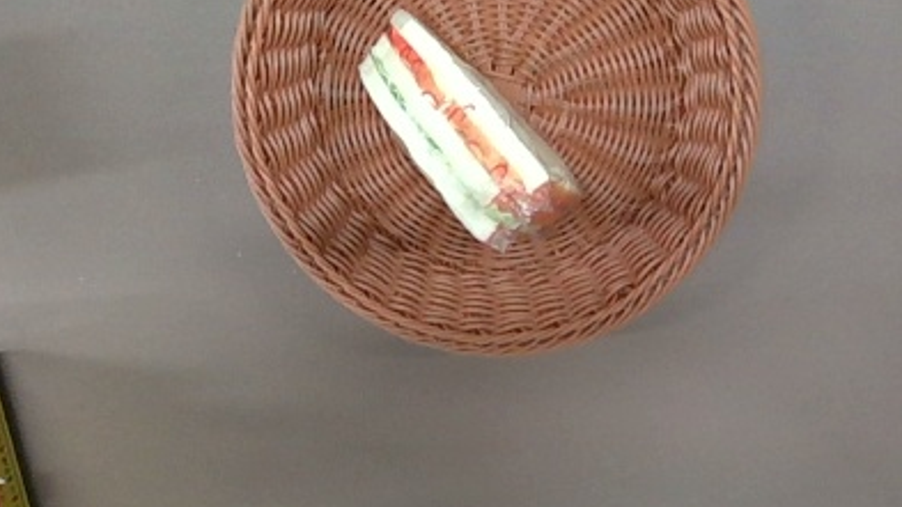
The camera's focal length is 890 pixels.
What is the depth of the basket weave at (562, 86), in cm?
49.0
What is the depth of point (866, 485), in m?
0.628
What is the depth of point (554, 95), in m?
0.533
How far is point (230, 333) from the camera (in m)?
0.584
